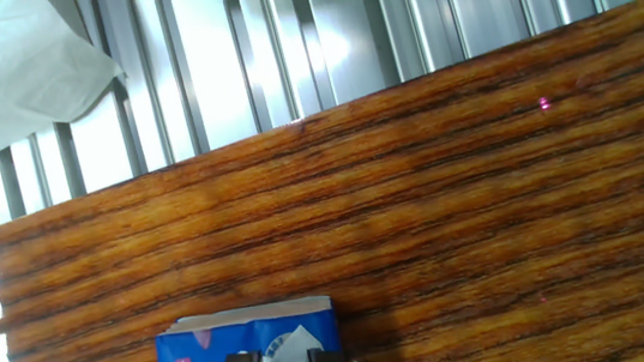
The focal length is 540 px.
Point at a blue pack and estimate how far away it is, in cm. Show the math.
Position in the image: (253, 329)
Opposite edges: (157, 354), (335, 320)
Size in the image = sqrt((335 - 157)**2 + (354 - 320)**2) = 181 px
True size ~ 9.2 cm
Distance = focal length * true size / size in the image = 540 * 9.2 / 181 = 27.4 cm
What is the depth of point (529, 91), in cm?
30.7
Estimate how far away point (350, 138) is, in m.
0.32
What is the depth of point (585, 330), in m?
0.30
